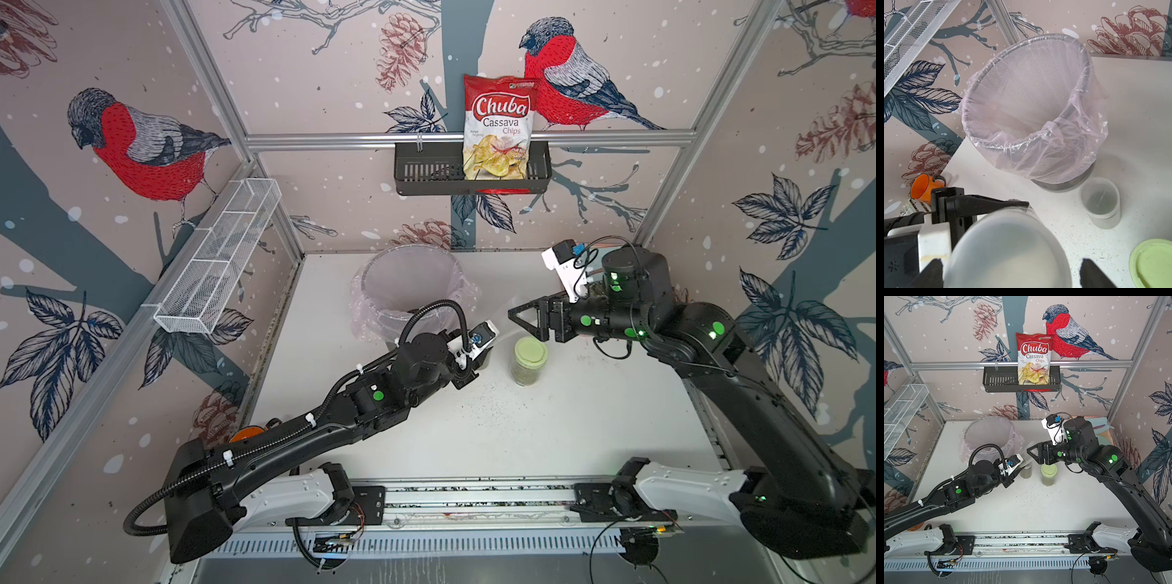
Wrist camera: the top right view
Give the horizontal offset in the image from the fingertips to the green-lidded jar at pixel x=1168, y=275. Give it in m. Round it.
0.21 metres to the right
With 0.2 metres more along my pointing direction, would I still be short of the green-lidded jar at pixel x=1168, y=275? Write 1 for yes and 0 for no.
0
